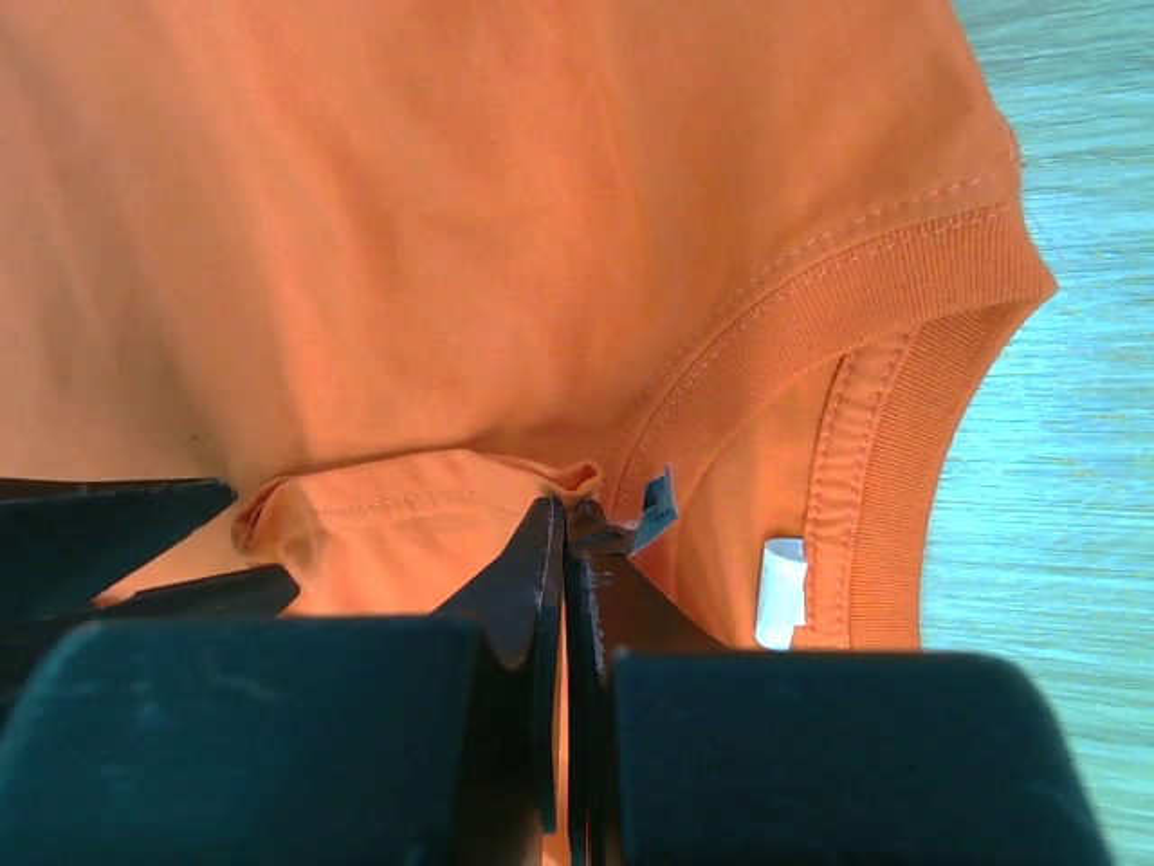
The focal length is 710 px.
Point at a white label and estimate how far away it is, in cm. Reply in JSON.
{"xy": [783, 558], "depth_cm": 17.6}
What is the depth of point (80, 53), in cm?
18.3
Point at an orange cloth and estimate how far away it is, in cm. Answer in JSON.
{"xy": [406, 269], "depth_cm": 17.7}
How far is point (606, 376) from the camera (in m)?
0.172
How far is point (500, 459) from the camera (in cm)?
18.8
